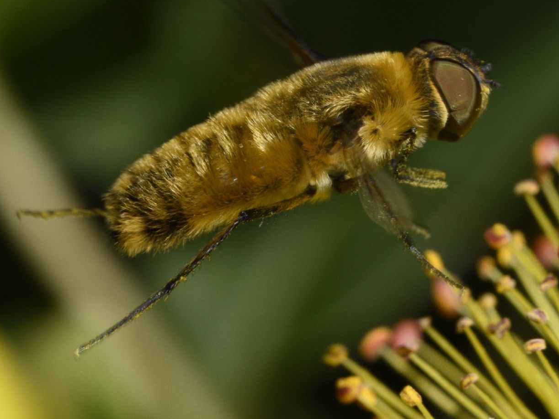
[request] Straight-line distance, point (443, 292) to the bee fly near (296, 146) in cm?
[reply] 1.0 cm.
[request] Please report the distance between the lens and the bee fly. (in cm)
[reply] 4.2 cm.
[request] In the actual world, point (190, 82) is how far from point (31, 112) in cm?
[reply] 0.7 cm.
